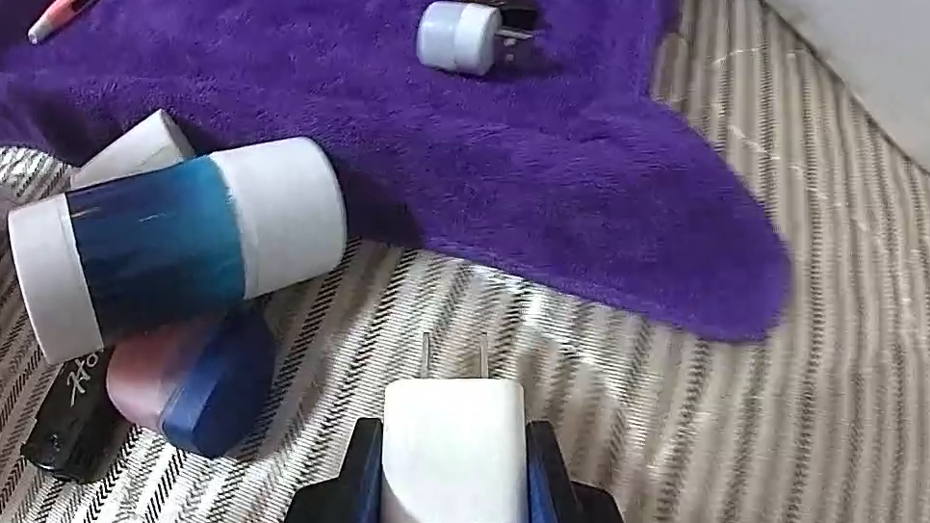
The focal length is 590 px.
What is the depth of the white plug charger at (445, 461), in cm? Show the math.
True size ≈ 2.6 cm
Edge pixels: (381, 461), (527, 461)
Size in pixels = 527 − 381 = 146 px
Depth = focal length × true size / size in pixels = 590 × 2.6 / 146 = 10.5 cm
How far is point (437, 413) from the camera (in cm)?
10.5
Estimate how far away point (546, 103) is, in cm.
18.2
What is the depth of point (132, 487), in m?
0.125
